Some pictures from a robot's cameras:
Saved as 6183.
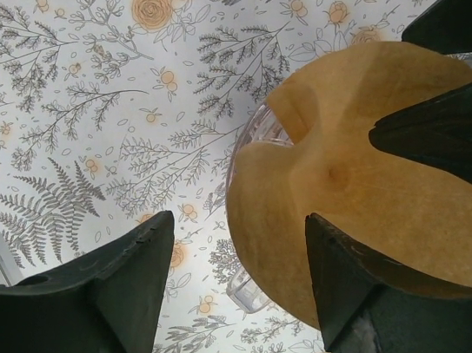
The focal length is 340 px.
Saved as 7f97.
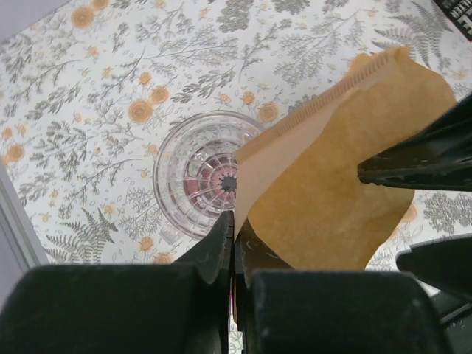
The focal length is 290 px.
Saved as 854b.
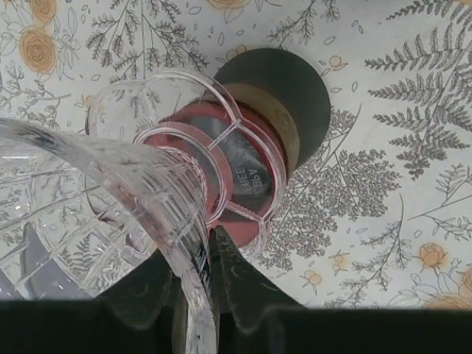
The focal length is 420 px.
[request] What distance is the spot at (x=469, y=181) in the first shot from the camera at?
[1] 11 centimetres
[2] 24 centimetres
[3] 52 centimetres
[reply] 1
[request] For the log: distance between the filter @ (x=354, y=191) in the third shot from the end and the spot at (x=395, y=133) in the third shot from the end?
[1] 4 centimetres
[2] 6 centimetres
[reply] 1
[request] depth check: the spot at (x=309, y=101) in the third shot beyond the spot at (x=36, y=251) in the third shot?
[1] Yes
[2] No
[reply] 1
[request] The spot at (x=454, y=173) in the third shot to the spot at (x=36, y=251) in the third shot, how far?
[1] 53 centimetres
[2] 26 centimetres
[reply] 2
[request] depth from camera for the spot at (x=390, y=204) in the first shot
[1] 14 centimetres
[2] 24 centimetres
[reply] 1
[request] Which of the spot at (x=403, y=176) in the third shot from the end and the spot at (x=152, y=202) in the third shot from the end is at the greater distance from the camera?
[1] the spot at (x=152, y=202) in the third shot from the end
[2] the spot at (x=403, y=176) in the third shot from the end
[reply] 1
